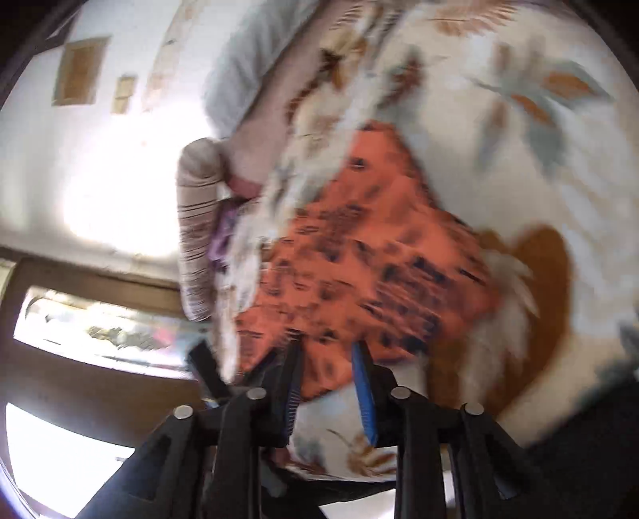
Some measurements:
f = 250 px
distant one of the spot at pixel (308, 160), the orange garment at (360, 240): The spot at pixel (308, 160).
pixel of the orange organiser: Orange organiser not visible.
